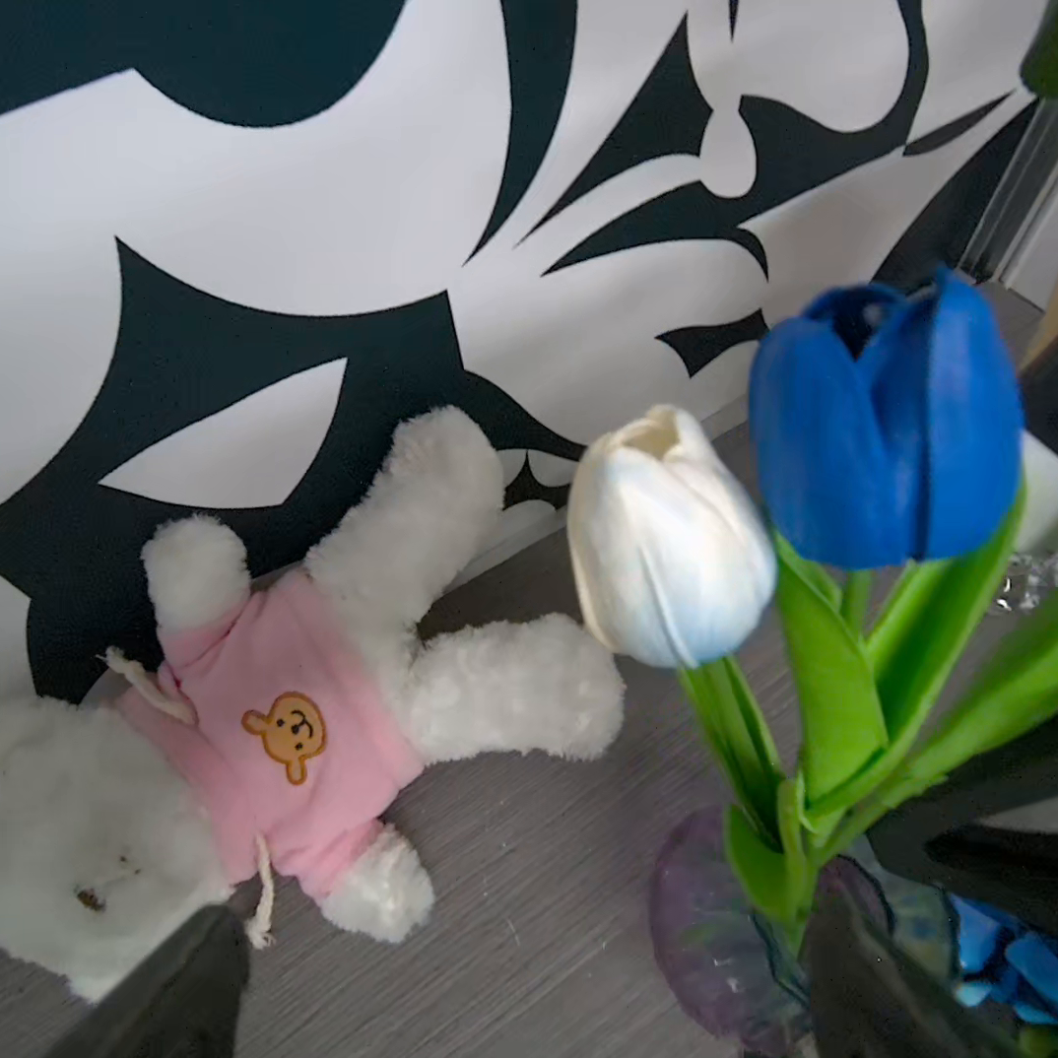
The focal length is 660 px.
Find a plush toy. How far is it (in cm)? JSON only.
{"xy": [249, 757], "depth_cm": 30.2}
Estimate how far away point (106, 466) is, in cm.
28.5
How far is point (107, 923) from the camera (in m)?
0.270
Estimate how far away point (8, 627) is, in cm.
31.0
